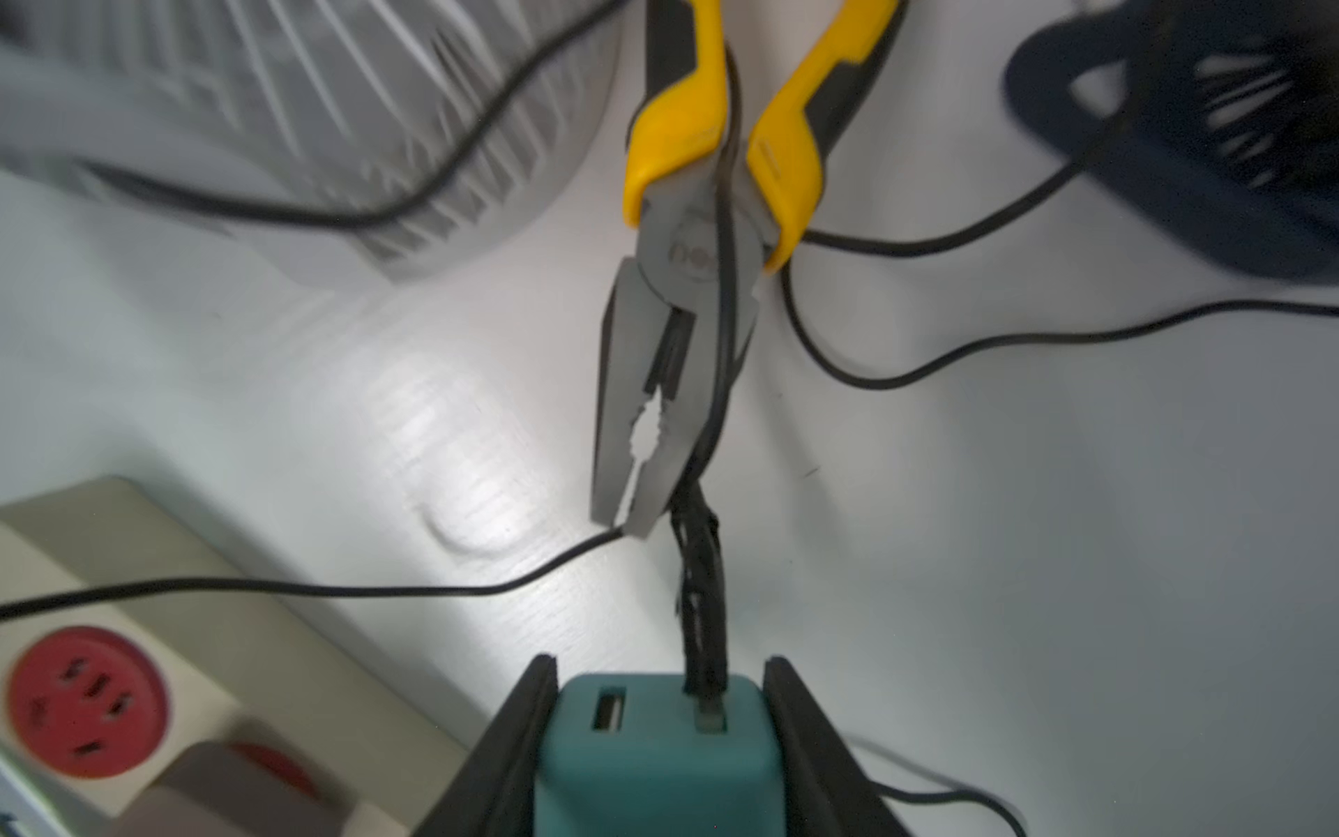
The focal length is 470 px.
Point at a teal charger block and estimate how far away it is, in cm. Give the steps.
Position in the image: (653, 777)
Edges: (540, 755), (781, 755)
Span in the image = 781 − 540 = 241 px
Physical span ≈ 3.6 cm
Distance = focal length × physical span ÷ span in the image = 470 × 3.6 ÷ 241 = 7.0 cm
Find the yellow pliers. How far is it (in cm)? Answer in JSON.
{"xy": [657, 350], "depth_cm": 9.5}
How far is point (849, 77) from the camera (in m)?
0.088
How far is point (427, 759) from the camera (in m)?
0.135
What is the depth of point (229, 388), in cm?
13.3
